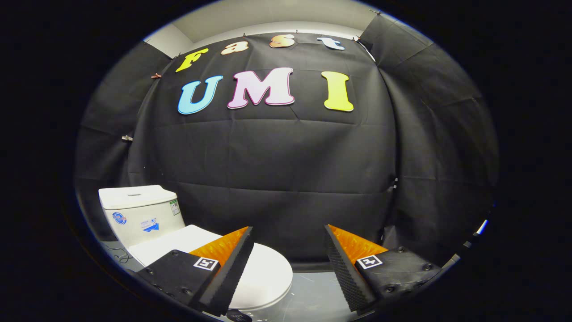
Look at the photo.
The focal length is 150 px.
[request] Pixel x=333, y=214 to the black cloth wall @ x=277, y=170, how far? Use millimetres. No need to be exact.
[reply] 368 mm.
[request] How far does the camera sit from the black cloth wall @ x=277, y=170? Use millimetres. No need to be exact.
[reply] 661 mm.
[request] Give an estimate of the distance between pixel x=362, y=103 and pixel x=309, y=191. Use millimetres. No need to be exact.
[reply] 603 mm.
[request] So how far away from us is pixel x=337, y=163 in this picture? Use millimetres. No need to be exact.
[reply] 659 mm.
[request] Say how far pixel x=337, y=163 is from pixel x=254, y=200. Use millimetres. No need to be exact.
[reply] 436 mm.
